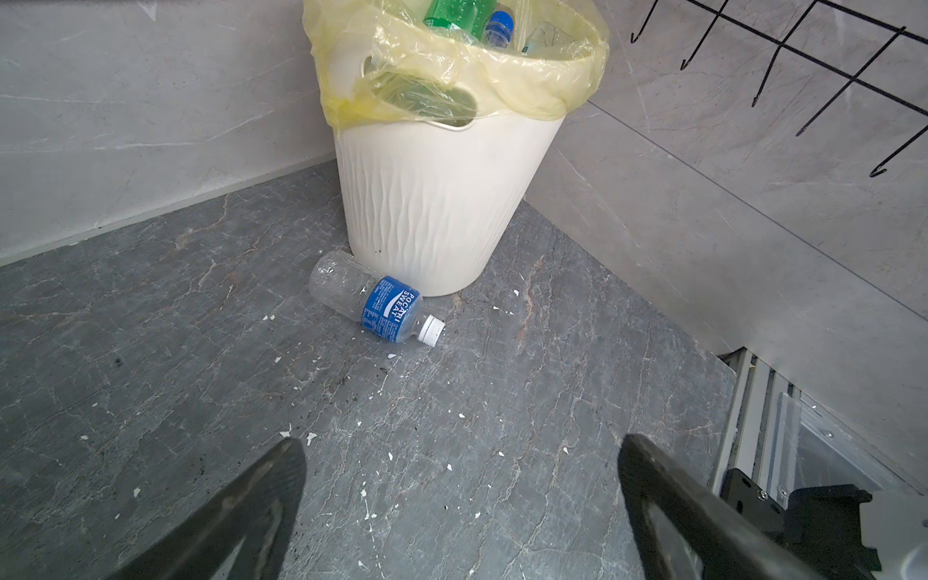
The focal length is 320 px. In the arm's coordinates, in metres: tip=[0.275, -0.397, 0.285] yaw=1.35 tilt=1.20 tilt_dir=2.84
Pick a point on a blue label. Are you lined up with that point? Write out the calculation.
Blue label: pixel (391, 298)
Spot straight below the gripper: (397, 544)
Error right in the image ≈ -0.036 m
Error up in the image ≈ 0.198 m
Image right, in the arm's axes = (cos(yaw), sin(yaw)) = (cos(1.35), sin(1.35)) = (0.219, 0.976)
Image up, in the arm's axes = (-sin(yaw), cos(yaw)) = (-0.976, 0.219)
Move = error right × image right + error up × image up = -0.036 × (0.219, 0.976) + 0.198 × (-0.976, 0.219) = (-0.201, 0.008) m
Target = tip + move = (0.275, -0.397) + (-0.201, 0.008) = (0.074, -0.389) m
Distance to move = √((-0.201)² + 0.008²) = 0.201 m
Lined up (within 0.02 m)? 0.201 ≥ 0.02, so no
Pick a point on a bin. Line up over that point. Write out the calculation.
Bin: pixel (446, 113)
Spot straight below the gripper: (397, 544)
Error right in the image ≈ -0.010 m, after correcting for the viewing angle (in raw pixels, the point is right of the landing spot)
Error up in the image ≈ 0.212 m
Image right, in the arm's axes = (cos(yaw), sin(yaw)) = (cos(1.35), sin(1.35)) = (0.219, 0.976)
Image up, in the arm's axes = (-sin(yaw), cos(yaw)) = (-0.976, 0.219)
Move = error right × image right + error up × image up = -0.010 × (0.219, 0.976) + 0.212 × (-0.976, 0.219) = (-0.209, 0.037) m
Target = tip + move = (0.275, -0.397) + (-0.209, 0.037) = (0.066, -0.360) m
Distance to move = √((-0.209)² + 0.037²) = 0.212 m
Lined up before the move (within 0.02 m)? 0.212 ≥ 0.02, so no
